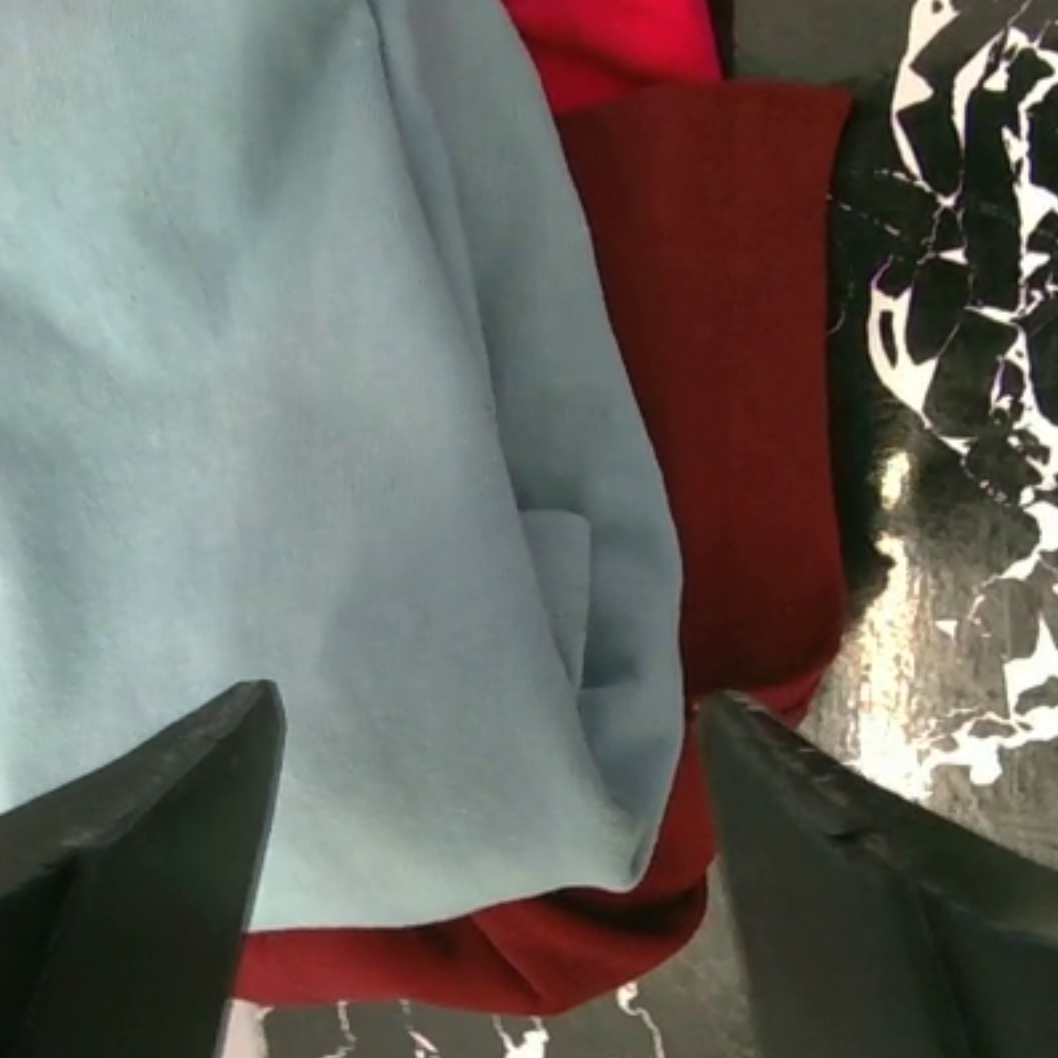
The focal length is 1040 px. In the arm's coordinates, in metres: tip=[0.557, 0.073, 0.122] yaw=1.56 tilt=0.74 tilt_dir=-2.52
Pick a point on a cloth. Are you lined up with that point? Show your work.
Cloth: pixel (129, 329)
Spot straight below the gripper: (564, 657)
Offset right in the picture ≈ -0.081 m
Offset up in the picture ≈ 0.050 m
Picture right, in the arm's axes = (cos(yaw), sin(yaw)) = (cos(1.56), sin(1.56)) = (0.011, 1.000)
Picture up, in the arm's axes = (-sin(yaw), cos(yaw)) = (-1.000, 0.011)
Move = offset right * picture right + offset up * picture up = -0.081 * (0.011, 1.000) + 0.050 * (-1.000, 0.011) = (-0.051, -0.080) m
New position = tip + move = (0.557, 0.073) + (-0.051, -0.080) = (0.506, -0.007) m
Length of the move = sqrt((-0.051)^2 + (-0.080)^2) = 0.095 m
Lined up (within 0.02 m)? 0.095 >= 0.02, so no
